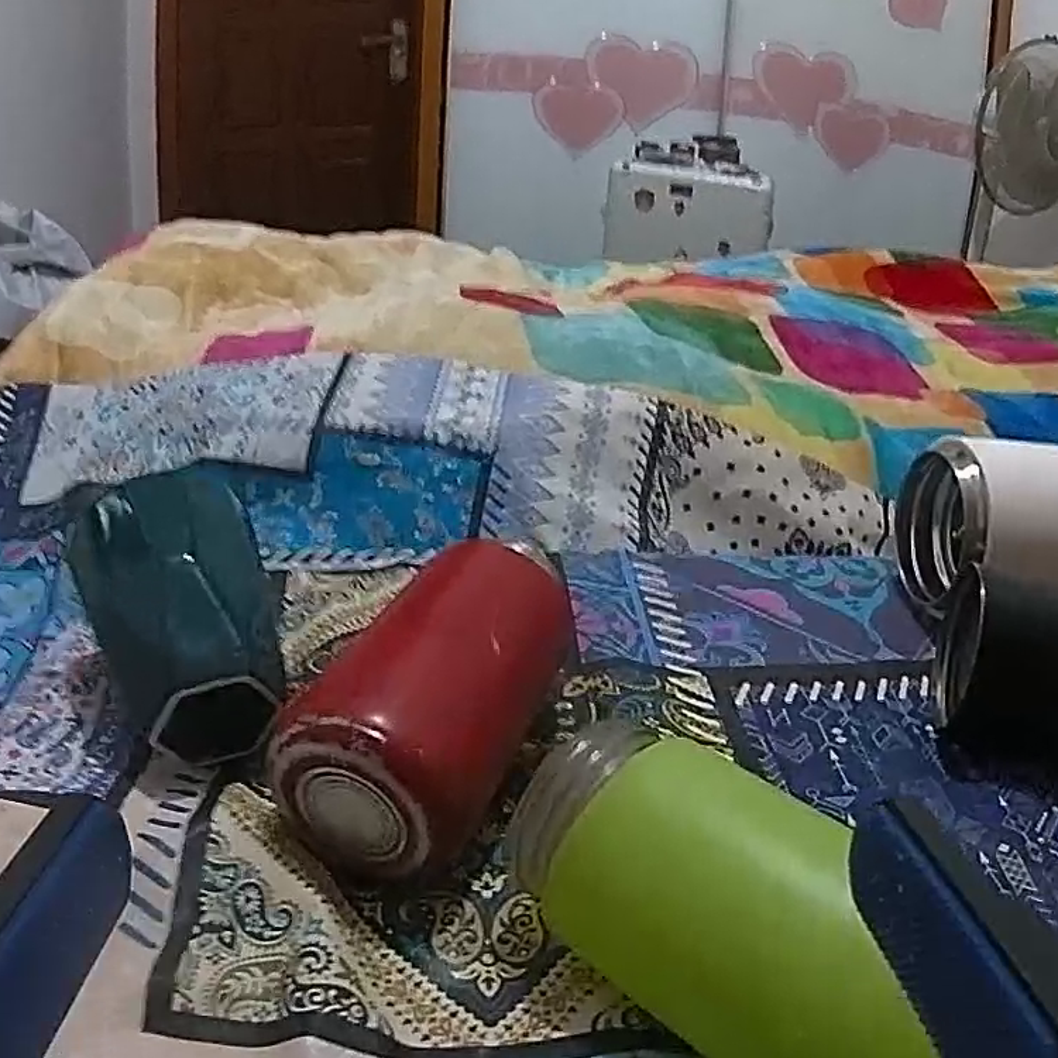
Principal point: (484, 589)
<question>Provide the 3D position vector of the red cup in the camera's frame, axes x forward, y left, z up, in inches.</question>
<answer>(8.2, 1.0, -1.9)</answer>
